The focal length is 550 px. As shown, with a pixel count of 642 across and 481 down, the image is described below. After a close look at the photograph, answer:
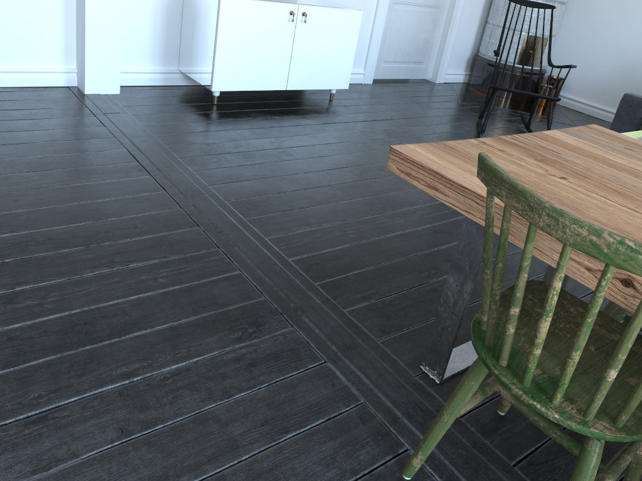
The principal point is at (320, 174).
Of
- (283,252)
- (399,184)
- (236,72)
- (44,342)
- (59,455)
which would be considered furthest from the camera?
(236,72)

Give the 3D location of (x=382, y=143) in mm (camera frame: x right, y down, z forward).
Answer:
(406, -206, 3663)

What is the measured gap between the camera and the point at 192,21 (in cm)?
381

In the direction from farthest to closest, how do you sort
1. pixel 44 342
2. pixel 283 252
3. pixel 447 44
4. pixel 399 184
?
pixel 447 44 > pixel 399 184 > pixel 283 252 > pixel 44 342

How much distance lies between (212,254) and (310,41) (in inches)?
91.8

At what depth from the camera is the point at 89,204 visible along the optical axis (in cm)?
228

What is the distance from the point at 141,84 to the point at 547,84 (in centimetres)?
309

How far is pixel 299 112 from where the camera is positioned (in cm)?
401

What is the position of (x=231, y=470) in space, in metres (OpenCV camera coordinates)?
(-0.21, 0.68, 1.27)

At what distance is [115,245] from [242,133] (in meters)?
1.47

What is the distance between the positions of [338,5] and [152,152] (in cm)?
573

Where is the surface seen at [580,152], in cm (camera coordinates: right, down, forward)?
(75, -6, 160)

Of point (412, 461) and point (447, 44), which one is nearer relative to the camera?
point (412, 461)

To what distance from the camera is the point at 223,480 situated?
124 cm

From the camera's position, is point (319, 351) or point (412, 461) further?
point (319, 351)

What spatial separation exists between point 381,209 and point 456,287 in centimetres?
117

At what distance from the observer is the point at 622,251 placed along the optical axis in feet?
2.69

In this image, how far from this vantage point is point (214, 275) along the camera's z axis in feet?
6.45

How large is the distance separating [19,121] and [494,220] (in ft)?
8.92

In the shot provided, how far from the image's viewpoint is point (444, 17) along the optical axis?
5.65 metres

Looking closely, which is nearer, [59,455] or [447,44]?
[59,455]

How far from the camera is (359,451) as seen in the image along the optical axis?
138cm

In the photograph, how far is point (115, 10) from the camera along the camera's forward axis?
3.46m
